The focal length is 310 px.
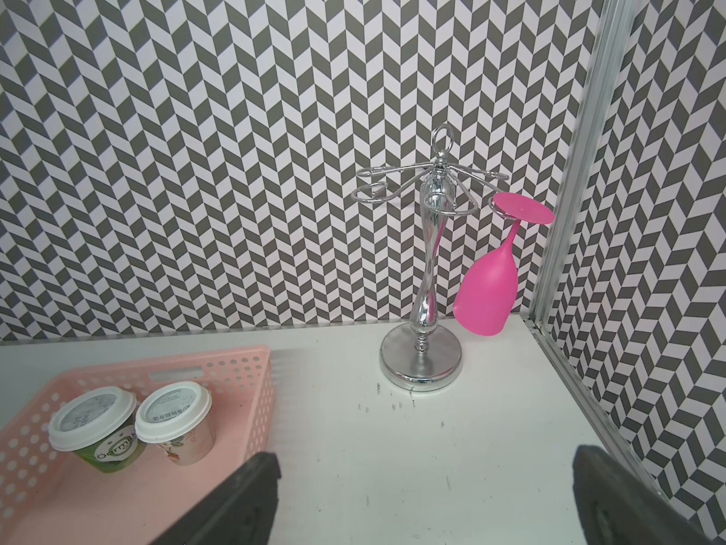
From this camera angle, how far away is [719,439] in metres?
0.286

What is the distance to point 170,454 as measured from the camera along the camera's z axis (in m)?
0.388

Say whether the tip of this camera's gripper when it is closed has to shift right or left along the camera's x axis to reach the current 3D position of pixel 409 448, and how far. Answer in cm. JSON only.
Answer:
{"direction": "right", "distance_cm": 4.7}

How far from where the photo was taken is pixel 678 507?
0.333 m

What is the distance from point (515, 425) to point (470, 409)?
2.59 inches

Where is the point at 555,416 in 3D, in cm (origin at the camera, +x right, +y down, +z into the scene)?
(29.0, 20.2, 41.6)

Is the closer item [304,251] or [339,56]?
[339,56]

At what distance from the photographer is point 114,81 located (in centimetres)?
46.5

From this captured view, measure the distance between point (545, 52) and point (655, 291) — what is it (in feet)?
1.173

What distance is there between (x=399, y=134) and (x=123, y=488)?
1.826 feet

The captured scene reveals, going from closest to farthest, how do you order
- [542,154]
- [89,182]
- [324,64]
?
[324,64], [542,154], [89,182]

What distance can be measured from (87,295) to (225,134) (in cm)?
38.4

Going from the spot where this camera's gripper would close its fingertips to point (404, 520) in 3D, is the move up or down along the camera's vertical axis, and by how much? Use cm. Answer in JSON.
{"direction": "down", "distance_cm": 20.4}

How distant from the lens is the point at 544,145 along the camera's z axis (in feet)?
1.581

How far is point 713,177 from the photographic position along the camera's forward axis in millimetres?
293

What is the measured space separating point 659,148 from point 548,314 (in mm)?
361

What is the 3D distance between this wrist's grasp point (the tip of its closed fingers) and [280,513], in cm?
34.2

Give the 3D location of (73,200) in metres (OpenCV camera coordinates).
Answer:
(-0.438, -0.100, 0.539)

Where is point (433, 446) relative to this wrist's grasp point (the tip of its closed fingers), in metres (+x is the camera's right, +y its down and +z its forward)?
(0.078, 0.166, 0.307)

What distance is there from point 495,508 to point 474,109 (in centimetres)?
51.2

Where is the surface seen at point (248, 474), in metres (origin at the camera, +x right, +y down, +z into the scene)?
(-0.029, 0.049, 0.082)

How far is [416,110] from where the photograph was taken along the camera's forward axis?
1.528 feet

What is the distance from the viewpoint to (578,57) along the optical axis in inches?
16.86

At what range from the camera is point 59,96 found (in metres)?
0.476

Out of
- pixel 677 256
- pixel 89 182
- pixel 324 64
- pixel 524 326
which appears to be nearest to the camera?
pixel 677 256

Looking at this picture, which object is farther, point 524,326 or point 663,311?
point 524,326

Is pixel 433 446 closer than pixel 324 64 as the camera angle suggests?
Yes
